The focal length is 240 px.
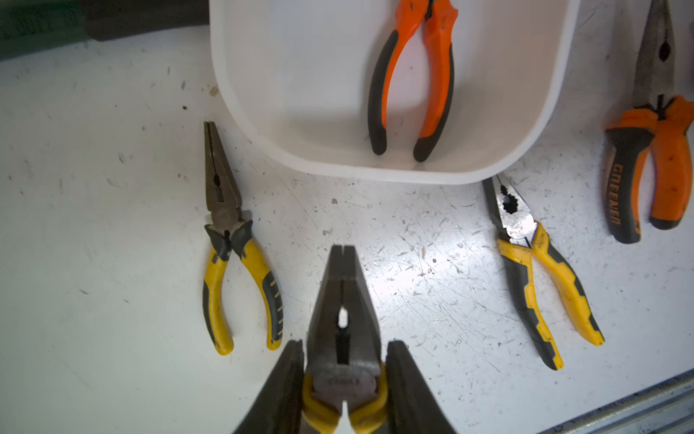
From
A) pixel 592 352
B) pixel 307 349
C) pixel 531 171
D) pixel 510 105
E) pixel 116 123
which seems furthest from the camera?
pixel 592 352

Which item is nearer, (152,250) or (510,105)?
(510,105)

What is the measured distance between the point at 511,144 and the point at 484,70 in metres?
0.080

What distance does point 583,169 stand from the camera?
0.194 m

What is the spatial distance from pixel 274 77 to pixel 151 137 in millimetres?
95

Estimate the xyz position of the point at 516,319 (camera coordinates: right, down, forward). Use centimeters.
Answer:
(15.2, 8.8, 21.6)

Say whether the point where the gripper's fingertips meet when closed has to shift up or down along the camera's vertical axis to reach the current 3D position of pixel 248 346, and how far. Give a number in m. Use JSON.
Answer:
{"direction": "down", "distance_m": 0.054}

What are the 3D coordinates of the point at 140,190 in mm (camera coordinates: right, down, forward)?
(-150, -16, 176)

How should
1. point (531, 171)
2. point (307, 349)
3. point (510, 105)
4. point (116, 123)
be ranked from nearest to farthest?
point (307, 349)
point (510, 105)
point (116, 123)
point (531, 171)

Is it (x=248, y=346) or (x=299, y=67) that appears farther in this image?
(x=248, y=346)

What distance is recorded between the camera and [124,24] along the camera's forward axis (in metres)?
0.147

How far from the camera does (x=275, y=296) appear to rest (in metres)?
0.183

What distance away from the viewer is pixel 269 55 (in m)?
0.164

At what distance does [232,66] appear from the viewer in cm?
11.4

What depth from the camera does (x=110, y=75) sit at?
0.528ft

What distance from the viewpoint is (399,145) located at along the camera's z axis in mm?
181

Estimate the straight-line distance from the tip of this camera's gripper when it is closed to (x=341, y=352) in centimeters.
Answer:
2.2

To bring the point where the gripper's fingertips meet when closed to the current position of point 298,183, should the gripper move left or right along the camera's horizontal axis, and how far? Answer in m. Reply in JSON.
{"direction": "left", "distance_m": 0.036}

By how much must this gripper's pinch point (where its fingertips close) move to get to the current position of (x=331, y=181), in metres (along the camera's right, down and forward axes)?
(-0.011, -0.074, 0.088)

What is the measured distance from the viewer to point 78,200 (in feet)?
0.573

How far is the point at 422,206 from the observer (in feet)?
0.629

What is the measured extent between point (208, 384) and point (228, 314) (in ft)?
0.218

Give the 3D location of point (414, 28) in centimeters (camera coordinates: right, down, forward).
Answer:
(4.3, -10.9, 15.1)

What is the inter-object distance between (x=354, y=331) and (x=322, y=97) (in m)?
0.148

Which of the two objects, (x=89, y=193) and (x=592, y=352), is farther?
(x=592, y=352)

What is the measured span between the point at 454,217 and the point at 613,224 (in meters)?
0.130

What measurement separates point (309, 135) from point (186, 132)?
8.6cm
